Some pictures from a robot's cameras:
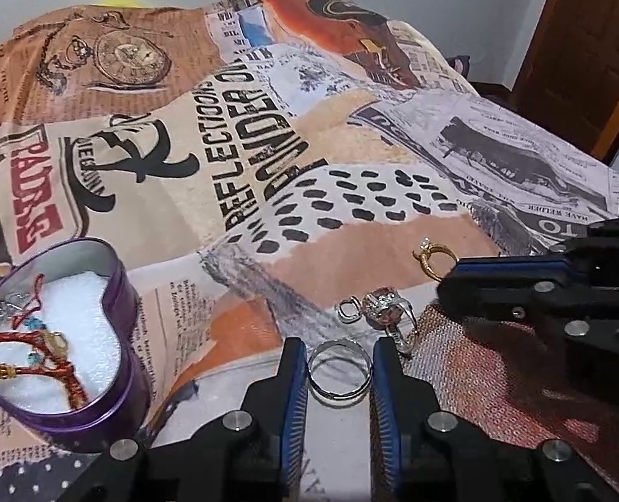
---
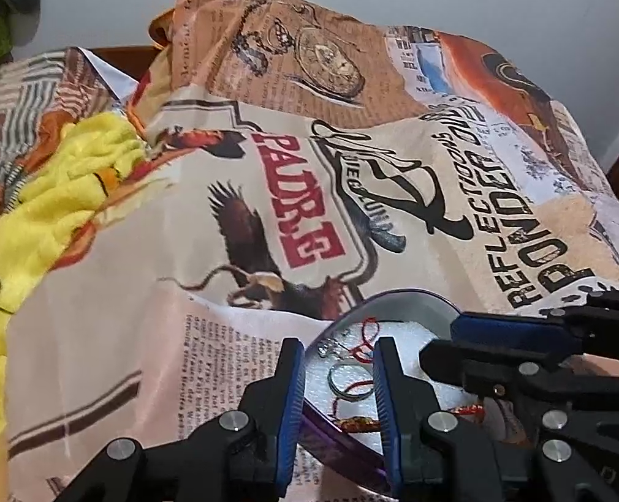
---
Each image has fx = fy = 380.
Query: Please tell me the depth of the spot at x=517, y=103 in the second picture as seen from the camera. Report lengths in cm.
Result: 59.9 centimetres.
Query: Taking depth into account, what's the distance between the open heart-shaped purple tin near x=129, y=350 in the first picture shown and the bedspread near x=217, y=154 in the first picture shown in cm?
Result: Looks like 16.7 centimetres.
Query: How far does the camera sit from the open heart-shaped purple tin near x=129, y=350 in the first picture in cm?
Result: Estimated at 14.1 centimetres.
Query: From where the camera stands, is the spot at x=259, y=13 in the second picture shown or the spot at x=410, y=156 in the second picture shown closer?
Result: The nearer one is the spot at x=410, y=156 in the second picture shown.
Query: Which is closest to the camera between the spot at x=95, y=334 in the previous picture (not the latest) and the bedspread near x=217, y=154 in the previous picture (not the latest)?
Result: The spot at x=95, y=334 in the previous picture (not the latest) sits closer.
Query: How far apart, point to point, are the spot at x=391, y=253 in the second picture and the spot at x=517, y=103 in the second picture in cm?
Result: I get 56.8 centimetres.
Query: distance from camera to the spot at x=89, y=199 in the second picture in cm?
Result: About 27.6 centimetres from the camera.
